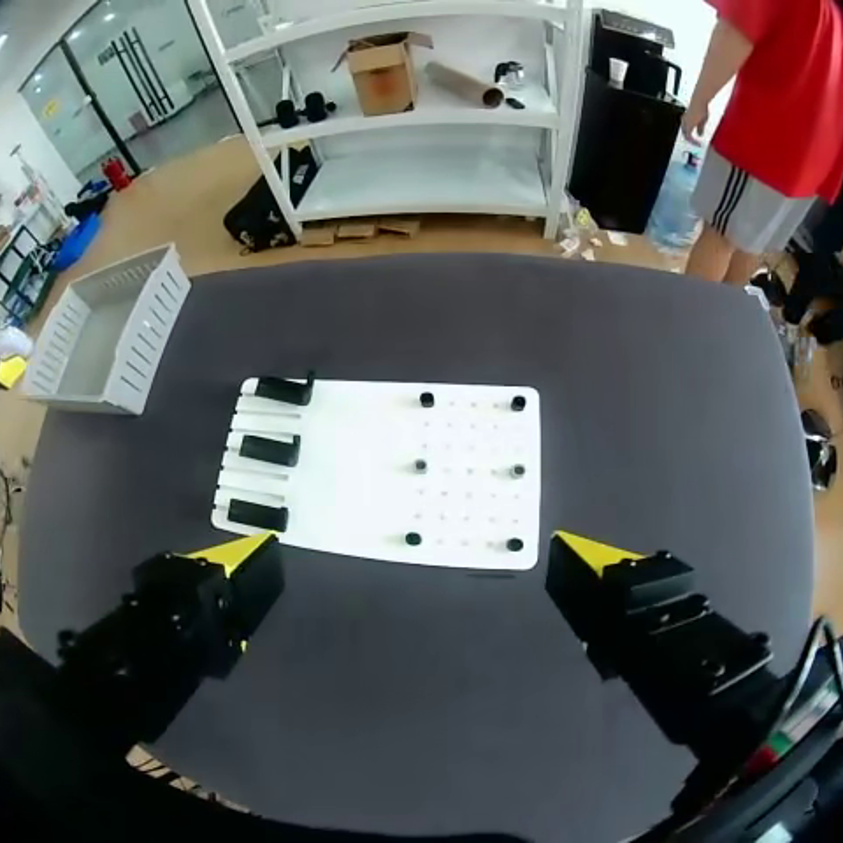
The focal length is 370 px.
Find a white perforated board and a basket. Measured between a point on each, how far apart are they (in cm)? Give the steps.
White perforated board: pixel (355, 496), depth ≈ 30.6 cm
Basket: pixel (150, 281), depth ≈ 35.8 cm
Offset in the image plane ≈ 37.6 cm
Depth offset = 35.8 − 30.6 = 5.2 cm
Straight-line distance = √(offset in the image plane² + depth offset²) = √(37.6² + 5.2²) = 38.0 cm
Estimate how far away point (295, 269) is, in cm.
43.1
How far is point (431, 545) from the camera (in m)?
0.285
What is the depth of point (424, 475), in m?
0.308
